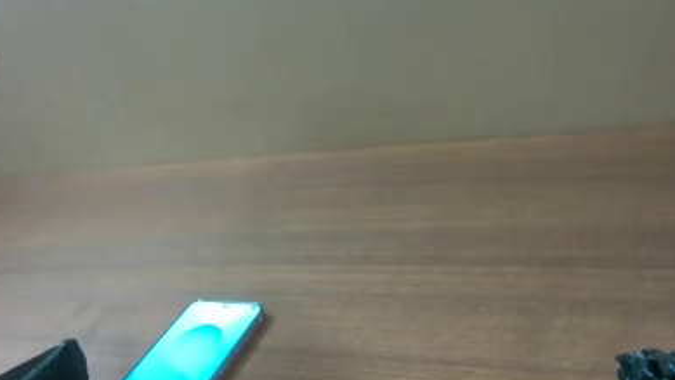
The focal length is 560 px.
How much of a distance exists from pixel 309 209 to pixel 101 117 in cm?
38.5

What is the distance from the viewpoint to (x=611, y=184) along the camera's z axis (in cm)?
47.8

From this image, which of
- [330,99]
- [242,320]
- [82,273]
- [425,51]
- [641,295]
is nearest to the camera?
[641,295]

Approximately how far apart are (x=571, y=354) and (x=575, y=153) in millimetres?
271

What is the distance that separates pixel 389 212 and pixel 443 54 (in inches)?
7.51

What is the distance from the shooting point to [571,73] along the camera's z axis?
56.3cm

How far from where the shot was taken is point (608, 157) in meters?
0.521

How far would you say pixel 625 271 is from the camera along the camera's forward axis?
0.379 meters

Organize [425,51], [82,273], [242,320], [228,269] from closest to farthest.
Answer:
1. [242,320]
2. [228,269]
3. [82,273]
4. [425,51]

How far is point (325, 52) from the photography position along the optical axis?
633 millimetres

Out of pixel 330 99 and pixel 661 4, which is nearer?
pixel 661 4

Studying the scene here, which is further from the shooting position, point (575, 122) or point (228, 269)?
point (575, 122)

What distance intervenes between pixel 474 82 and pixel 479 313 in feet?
0.990

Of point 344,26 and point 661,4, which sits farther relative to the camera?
point 344,26

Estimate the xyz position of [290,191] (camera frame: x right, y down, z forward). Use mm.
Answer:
(-50, 1, 612)

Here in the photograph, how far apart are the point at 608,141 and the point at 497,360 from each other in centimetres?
31.3

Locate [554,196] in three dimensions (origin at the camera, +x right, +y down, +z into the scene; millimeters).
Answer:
(189, 6, 482)

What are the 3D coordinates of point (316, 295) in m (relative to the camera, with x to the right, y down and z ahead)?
(-0.015, 0.081, 0.436)

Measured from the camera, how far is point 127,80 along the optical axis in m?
0.737

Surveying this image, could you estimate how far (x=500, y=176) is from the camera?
538mm

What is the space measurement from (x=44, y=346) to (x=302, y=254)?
0.717 ft

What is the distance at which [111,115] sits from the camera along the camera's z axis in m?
0.772

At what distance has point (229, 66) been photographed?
67.9cm
